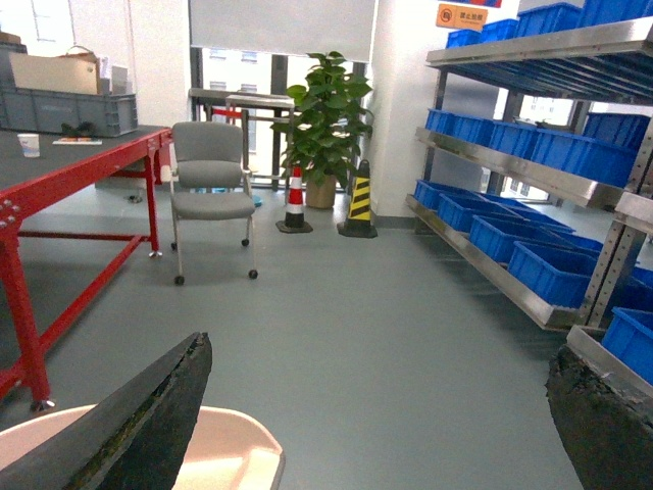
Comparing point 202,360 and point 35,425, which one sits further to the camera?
point 35,425

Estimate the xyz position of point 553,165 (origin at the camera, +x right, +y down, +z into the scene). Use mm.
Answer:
(988, -392, 1828)

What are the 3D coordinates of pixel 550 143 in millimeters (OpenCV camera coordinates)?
(995, -503, 1867)

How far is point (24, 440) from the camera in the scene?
0.773 feet

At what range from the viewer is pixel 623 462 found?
7.5cm

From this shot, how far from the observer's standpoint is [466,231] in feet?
8.825

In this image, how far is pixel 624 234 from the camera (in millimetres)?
1601

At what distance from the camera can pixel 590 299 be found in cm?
175.2

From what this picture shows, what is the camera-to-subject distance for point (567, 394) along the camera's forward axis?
0.089 metres

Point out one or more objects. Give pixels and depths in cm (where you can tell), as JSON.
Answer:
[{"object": "tray", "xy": [229, 453], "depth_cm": 25.7}, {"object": "grey chair", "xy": [209, 200]}, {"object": "potted plant", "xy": [327, 113]}, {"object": "red-framed table", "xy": [62, 183], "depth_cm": 154.1}]

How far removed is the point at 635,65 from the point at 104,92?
2594 millimetres

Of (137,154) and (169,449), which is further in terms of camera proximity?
(137,154)

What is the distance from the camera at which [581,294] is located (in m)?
1.857

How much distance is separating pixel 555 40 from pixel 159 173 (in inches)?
93.61

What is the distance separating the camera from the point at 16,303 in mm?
1319

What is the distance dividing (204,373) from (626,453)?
87 millimetres

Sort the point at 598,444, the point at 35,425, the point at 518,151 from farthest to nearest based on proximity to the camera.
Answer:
1. the point at 518,151
2. the point at 35,425
3. the point at 598,444

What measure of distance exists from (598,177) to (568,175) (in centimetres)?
11.5
